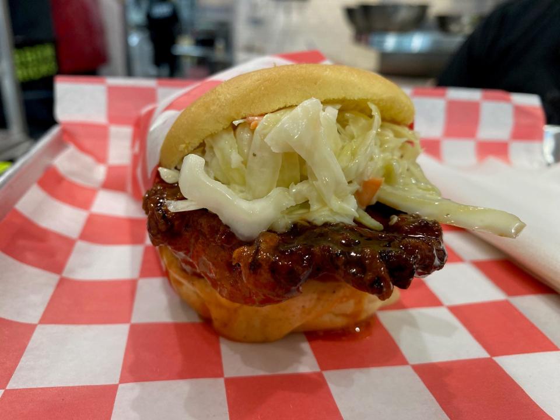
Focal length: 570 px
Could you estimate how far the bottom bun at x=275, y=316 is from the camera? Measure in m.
0.228 m.

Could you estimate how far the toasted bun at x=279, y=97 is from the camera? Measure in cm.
21.8 cm.

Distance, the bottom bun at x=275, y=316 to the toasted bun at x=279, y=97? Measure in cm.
8.6 cm.

